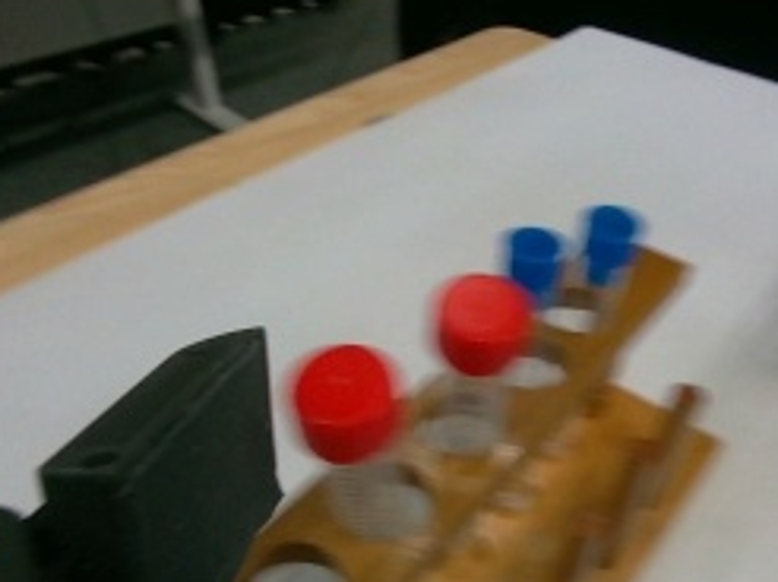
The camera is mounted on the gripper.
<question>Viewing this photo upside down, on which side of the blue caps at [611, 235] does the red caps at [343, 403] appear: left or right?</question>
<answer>right</answer>
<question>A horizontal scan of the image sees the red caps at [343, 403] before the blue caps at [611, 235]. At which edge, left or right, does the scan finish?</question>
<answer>right</answer>
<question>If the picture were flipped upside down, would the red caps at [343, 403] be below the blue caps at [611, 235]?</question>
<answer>no</answer>
